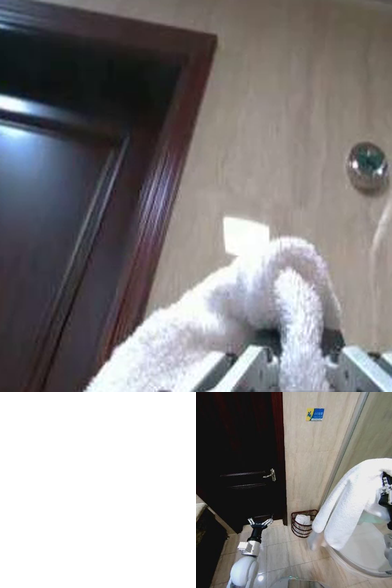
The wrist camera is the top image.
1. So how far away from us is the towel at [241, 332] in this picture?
About 8.3 inches.
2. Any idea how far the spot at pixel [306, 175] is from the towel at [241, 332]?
About 30.1 inches.
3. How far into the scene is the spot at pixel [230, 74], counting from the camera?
About 43.7 inches.
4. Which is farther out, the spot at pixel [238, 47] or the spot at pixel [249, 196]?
The spot at pixel [238, 47].
